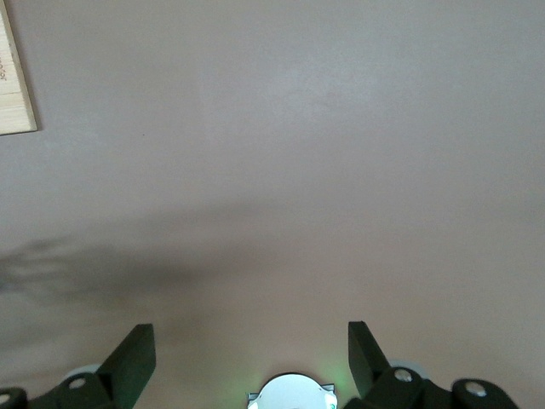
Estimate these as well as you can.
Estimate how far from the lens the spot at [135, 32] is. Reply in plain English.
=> 0.553 m or so.
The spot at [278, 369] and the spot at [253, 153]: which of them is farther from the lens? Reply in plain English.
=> The spot at [278, 369], by depth.
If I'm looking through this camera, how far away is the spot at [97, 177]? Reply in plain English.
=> Depth: 0.605 m.
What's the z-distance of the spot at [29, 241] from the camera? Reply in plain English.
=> Maybe 0.630 m.
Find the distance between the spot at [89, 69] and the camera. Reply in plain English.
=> Around 0.565 m.
